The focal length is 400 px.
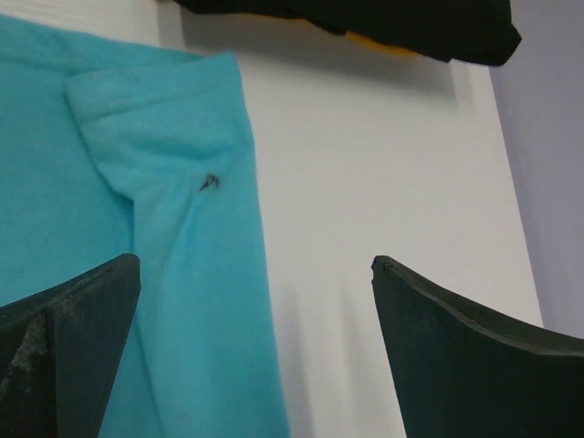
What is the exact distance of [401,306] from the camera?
0.119 m

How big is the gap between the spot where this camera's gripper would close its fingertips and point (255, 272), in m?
0.055

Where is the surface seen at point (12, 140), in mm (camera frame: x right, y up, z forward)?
(-116, 32, 157)

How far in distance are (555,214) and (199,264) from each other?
0.288 meters

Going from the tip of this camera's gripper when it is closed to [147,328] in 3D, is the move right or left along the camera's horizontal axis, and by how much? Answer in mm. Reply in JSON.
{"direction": "left", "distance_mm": 49}

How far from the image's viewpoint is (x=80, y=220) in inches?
6.48

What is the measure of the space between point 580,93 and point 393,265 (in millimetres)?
274

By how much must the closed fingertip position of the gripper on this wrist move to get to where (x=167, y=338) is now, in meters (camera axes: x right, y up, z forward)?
(-0.041, -0.036, 0.026)

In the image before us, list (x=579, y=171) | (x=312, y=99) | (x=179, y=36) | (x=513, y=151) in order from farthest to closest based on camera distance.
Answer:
(x=513, y=151), (x=579, y=171), (x=312, y=99), (x=179, y=36)

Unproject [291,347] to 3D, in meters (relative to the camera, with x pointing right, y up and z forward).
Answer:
(-0.001, -0.066, 0.206)

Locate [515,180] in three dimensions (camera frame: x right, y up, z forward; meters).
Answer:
(0.187, 0.033, 0.342)

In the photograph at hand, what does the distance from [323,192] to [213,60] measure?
9.6 centimetres

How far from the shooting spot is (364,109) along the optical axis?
267 millimetres

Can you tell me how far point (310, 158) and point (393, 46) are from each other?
0.313ft

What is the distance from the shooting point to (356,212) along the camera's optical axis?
24.6cm

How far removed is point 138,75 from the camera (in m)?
0.190

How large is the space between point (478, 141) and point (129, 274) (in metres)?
0.293

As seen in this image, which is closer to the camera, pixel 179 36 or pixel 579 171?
pixel 179 36

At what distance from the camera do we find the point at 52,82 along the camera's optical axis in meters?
0.169

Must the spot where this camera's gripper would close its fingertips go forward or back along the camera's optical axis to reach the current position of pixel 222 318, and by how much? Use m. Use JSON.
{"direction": "forward", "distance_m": 0.040}

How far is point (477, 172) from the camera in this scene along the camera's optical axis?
12.50 inches

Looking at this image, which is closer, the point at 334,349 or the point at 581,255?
the point at 334,349

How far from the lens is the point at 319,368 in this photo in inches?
8.35

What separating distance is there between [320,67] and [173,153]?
4.64 inches

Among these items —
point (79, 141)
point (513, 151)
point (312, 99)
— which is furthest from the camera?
point (513, 151)

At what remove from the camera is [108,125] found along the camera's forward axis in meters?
0.178
